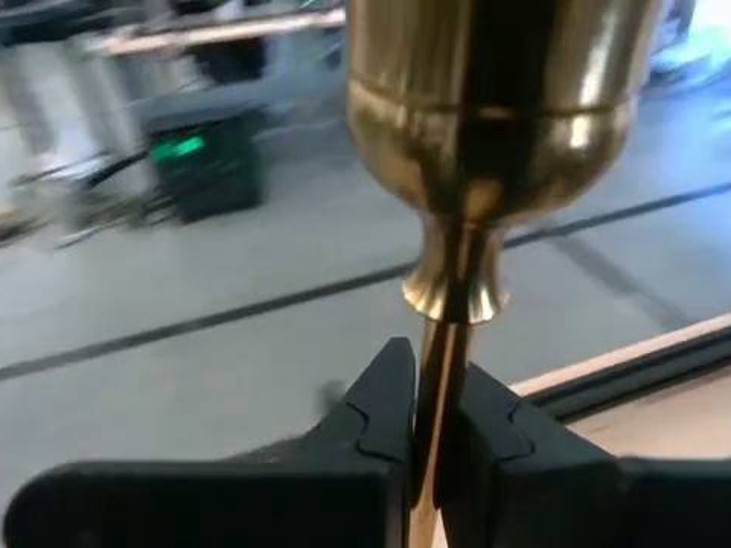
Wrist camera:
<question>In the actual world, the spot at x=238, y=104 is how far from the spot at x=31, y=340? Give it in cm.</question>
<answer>143.0 centimetres or so.</answer>
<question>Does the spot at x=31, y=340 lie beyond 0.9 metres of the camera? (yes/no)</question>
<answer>yes</answer>
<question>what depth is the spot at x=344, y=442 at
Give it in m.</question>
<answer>It's about 0.062 metres away.</answer>
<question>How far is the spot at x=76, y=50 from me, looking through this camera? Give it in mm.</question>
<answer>I'd estimate 2455 millimetres.</answer>
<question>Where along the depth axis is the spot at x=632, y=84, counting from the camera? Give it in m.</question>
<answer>Somewhere near 0.057 metres.</answer>
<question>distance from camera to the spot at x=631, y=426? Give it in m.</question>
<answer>The depth is 0.336 metres.</answer>
